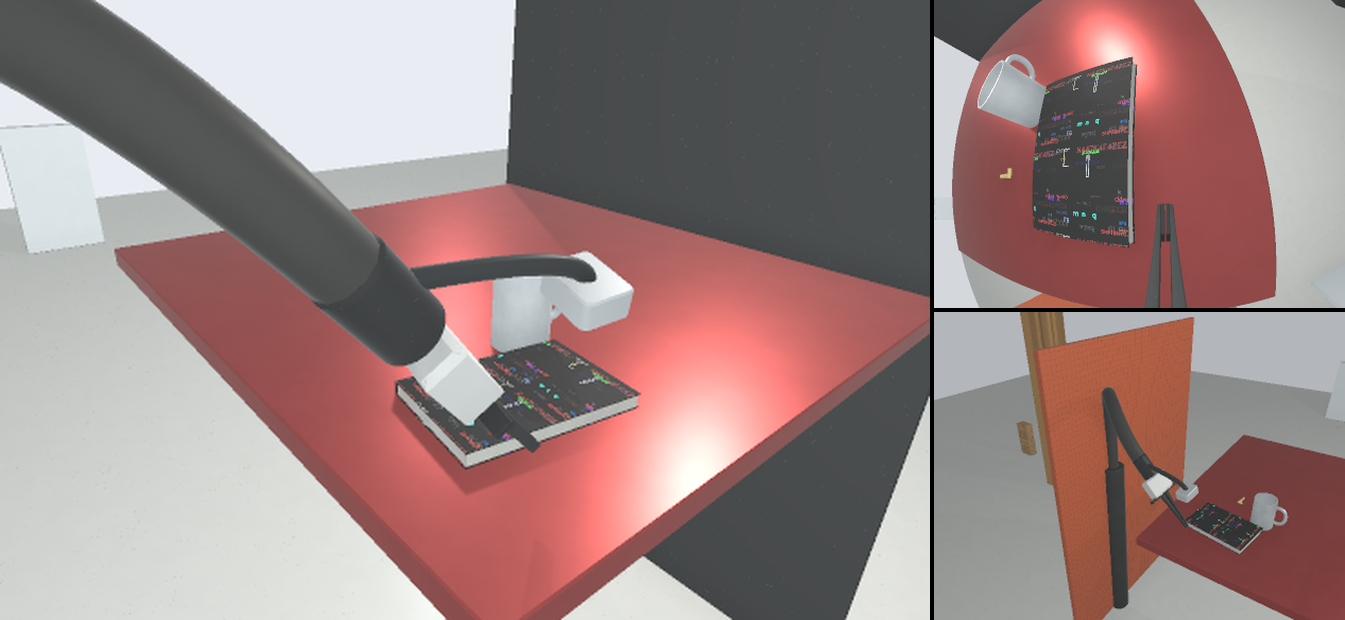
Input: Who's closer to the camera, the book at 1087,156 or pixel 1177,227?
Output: pixel 1177,227
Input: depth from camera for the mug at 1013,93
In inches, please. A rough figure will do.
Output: 7
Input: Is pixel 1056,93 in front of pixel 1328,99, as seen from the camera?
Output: yes
